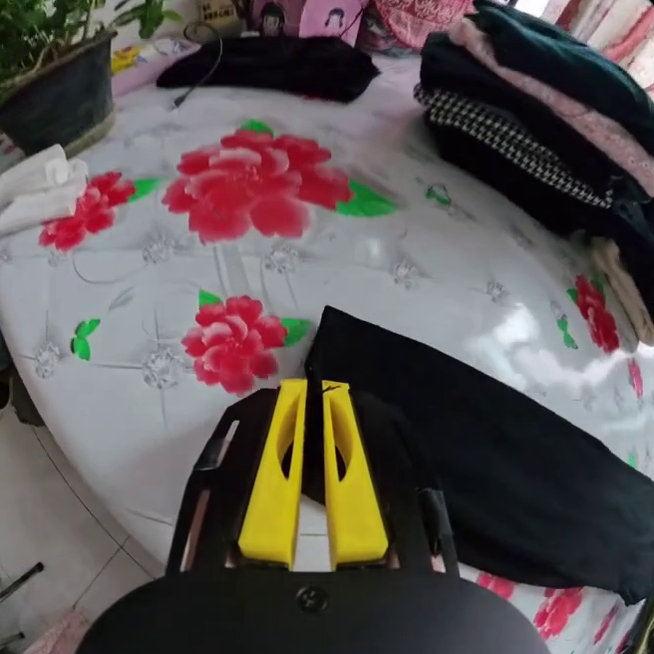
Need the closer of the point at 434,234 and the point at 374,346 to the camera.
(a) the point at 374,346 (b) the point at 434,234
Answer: a
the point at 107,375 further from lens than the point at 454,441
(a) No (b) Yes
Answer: a
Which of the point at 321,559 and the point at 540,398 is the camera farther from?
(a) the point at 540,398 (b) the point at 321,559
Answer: a
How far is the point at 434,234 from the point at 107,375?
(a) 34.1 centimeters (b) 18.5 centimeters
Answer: a
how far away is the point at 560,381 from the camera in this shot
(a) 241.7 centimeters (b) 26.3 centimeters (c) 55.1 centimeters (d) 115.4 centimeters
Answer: b
